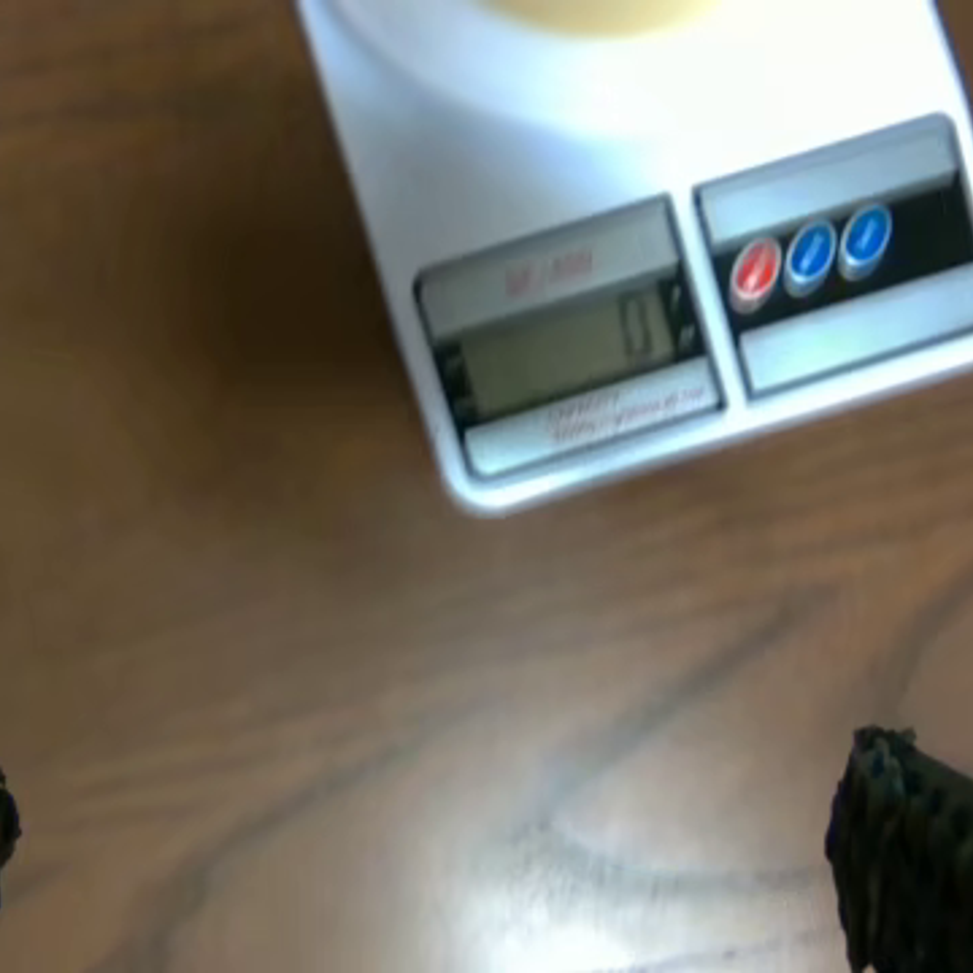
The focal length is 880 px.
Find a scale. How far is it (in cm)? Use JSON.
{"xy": [679, 212], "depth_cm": 21.7}
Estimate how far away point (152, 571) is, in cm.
23.8
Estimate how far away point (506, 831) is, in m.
0.234
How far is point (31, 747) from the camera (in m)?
0.238
